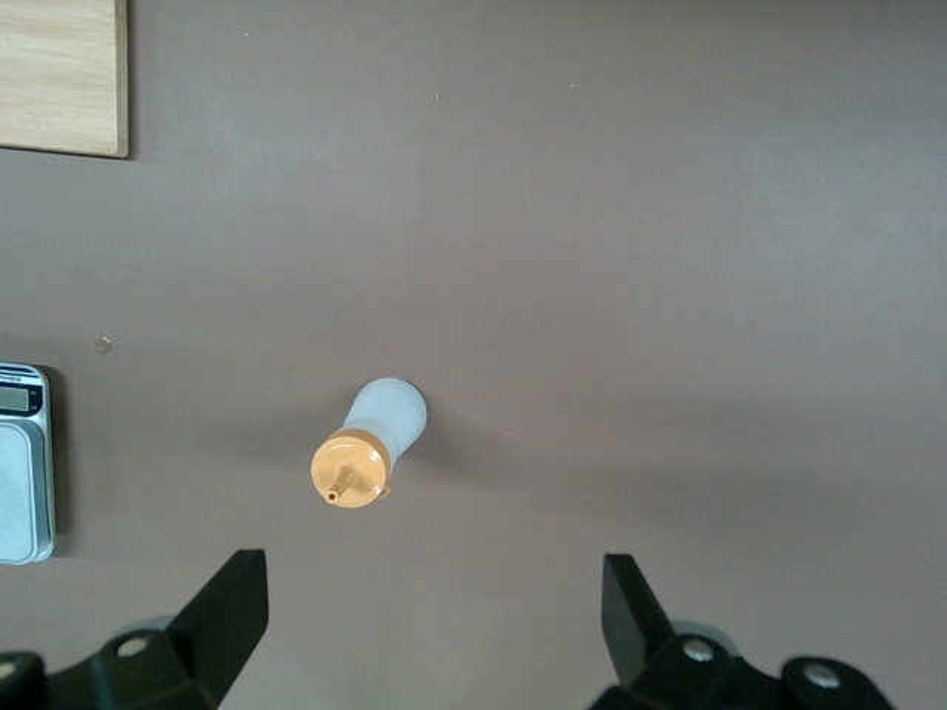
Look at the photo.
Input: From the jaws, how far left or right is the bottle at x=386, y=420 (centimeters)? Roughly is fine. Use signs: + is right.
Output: -6
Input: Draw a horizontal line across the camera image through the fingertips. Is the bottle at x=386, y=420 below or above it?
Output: above
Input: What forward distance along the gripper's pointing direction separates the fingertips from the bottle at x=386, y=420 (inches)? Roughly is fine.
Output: 11
